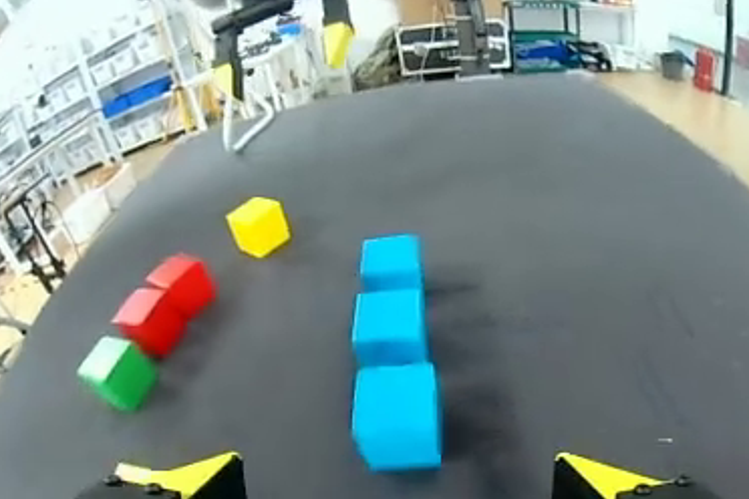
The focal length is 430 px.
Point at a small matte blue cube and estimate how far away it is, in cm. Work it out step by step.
Pixel: (397, 397)
Opposite edges: (353, 417), (439, 417)
Apparent size = 439 − 353 = 86 px
Actual size ≈ 3.1 cm
Distance = focal length × actual size / apparent size = 430 × 3.1 / 86 = 15.5 cm
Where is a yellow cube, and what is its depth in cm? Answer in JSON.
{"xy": [260, 226], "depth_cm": 28.2}
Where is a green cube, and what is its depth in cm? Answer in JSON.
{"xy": [115, 367], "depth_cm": 18.8}
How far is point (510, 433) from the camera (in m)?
0.169
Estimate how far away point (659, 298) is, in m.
0.210
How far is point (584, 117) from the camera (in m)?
0.422
